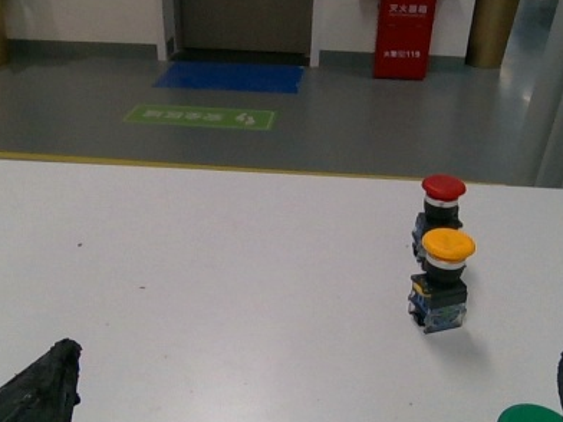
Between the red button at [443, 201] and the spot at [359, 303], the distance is 4.5 inches.
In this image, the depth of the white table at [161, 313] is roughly 17.7 inches.
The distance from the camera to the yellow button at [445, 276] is 16.2 inches.
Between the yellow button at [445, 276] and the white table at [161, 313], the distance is 8.6 inches.
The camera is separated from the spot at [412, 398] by 15.0 inches.
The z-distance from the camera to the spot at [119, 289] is 18.8 inches.
